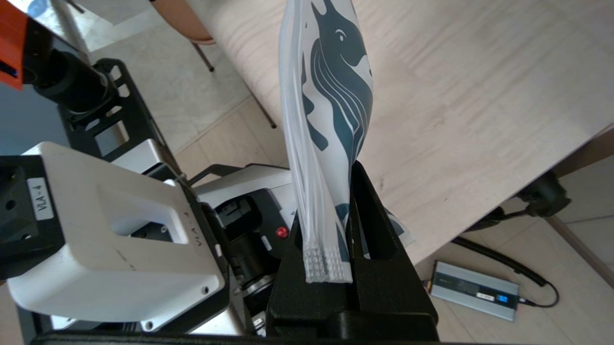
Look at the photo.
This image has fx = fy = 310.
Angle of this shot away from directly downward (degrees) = 20
